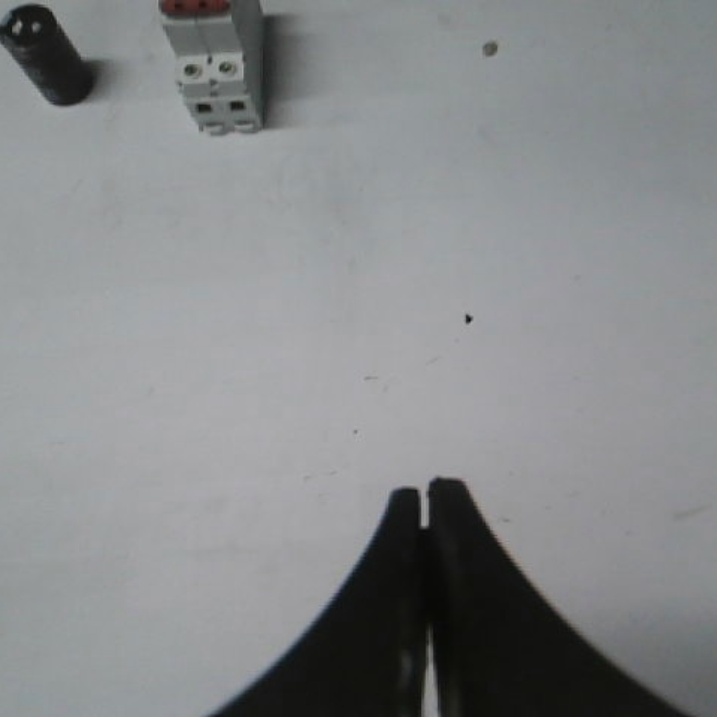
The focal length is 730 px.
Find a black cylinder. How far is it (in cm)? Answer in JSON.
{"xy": [32, 36], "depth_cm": 38.4}
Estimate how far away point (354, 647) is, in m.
0.07
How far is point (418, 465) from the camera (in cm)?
34.9
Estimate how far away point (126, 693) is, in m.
0.32
